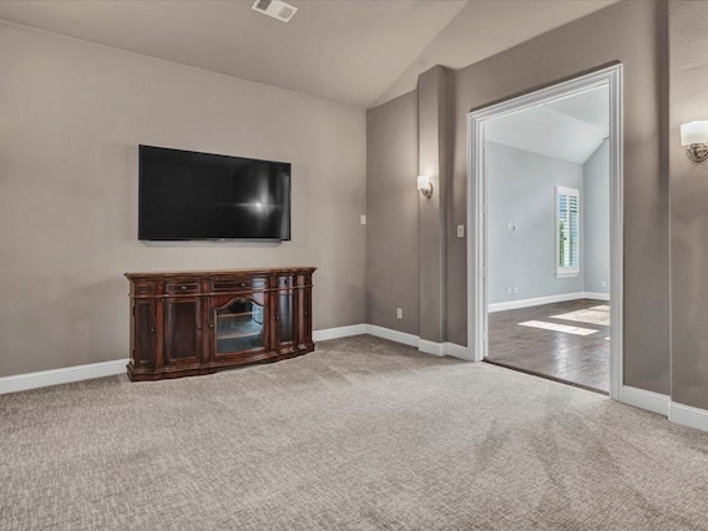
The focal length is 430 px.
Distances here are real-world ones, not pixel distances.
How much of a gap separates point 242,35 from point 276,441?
3.61 metres

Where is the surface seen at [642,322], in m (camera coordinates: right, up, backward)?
(2.10, -0.41, -3.13)

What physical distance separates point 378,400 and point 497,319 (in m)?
4.19

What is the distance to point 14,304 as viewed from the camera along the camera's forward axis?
343 cm

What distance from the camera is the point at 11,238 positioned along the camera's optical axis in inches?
135

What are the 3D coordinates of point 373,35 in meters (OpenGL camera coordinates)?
(0.19, 2.34, -4.33)

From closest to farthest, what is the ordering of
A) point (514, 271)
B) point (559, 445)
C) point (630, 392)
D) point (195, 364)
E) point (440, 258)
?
point (559, 445)
point (630, 392)
point (195, 364)
point (440, 258)
point (514, 271)

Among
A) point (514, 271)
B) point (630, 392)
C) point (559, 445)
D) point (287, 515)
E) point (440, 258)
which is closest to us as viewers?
point (287, 515)

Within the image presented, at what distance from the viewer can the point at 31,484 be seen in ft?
6.83

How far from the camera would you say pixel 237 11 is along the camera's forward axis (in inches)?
148

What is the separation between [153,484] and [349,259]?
3.76 m

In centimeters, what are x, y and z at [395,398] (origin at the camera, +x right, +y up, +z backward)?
(32, -103, -331)

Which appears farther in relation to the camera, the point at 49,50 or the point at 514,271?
the point at 514,271

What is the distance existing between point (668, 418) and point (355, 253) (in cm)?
362

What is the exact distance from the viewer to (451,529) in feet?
5.82

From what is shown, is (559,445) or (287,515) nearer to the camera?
(287,515)

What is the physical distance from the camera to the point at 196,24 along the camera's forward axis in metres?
3.78

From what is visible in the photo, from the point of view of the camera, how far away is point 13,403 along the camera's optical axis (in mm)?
3171

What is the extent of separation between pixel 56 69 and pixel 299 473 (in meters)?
3.84

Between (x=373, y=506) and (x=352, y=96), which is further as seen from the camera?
(x=352, y=96)

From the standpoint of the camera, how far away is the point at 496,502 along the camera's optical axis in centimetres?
196

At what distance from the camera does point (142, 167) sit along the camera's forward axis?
3915 millimetres

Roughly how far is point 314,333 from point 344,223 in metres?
1.45
